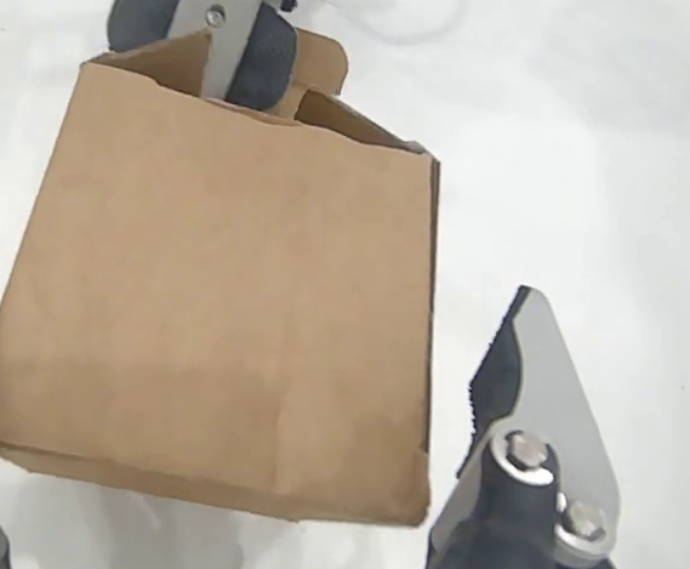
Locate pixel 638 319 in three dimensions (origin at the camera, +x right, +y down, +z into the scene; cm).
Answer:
(11.3, 1.3, 25.3)

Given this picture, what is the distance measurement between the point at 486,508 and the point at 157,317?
58 millimetres

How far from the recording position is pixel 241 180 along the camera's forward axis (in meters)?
0.113

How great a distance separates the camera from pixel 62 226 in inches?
3.80

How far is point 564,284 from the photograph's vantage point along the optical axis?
246 millimetres

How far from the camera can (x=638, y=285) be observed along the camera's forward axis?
0.260 meters

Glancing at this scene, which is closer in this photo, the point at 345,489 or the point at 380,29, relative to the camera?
the point at 345,489

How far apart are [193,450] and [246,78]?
118mm

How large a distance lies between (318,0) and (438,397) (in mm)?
176

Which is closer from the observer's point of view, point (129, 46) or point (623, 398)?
point (129, 46)

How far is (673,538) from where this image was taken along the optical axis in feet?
0.727

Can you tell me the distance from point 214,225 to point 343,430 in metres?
0.043

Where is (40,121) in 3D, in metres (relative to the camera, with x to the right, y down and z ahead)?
(-0.106, -0.058, 0.186)

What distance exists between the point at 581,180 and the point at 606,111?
48mm

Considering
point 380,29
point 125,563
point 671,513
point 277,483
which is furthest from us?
point 380,29

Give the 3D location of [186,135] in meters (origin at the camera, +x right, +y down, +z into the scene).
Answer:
(-0.031, -0.030, 0.112)

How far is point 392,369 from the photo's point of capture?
111 mm

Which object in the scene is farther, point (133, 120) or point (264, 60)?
point (264, 60)

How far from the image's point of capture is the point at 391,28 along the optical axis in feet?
0.870

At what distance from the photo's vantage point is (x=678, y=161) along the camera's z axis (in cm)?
29.9

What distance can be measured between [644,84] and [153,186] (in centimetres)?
28.8

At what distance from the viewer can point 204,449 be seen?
0.301 ft

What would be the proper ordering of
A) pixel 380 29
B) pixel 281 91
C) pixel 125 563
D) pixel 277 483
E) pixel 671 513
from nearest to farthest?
pixel 277 483 → pixel 125 563 → pixel 281 91 → pixel 671 513 → pixel 380 29
